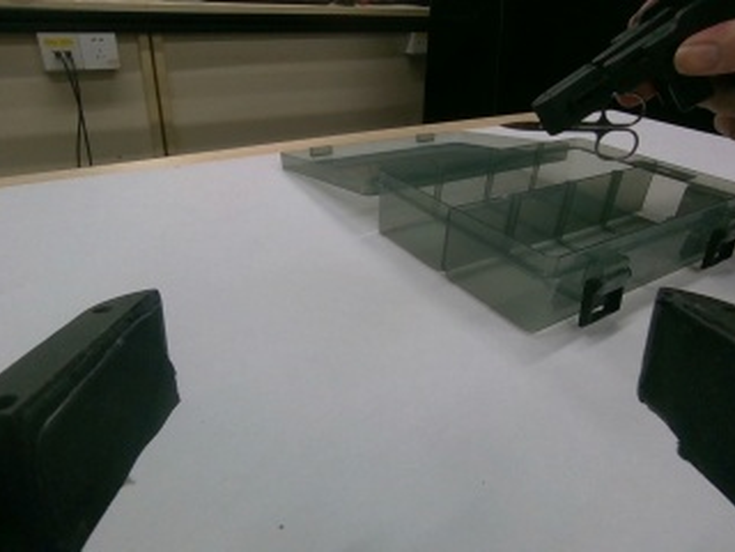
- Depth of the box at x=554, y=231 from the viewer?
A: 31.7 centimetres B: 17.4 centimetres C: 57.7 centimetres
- A: 31.7 centimetres
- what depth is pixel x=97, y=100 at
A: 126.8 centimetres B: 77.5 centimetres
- A: 126.8 centimetres
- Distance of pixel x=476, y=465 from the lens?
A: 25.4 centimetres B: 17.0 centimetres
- B: 17.0 centimetres
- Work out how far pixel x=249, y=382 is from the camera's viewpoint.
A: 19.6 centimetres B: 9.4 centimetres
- A: 19.6 centimetres
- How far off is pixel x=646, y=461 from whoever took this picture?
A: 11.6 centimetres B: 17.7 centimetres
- B: 17.7 centimetres
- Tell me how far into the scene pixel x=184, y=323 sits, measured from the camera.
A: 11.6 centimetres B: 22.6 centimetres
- B: 22.6 centimetres
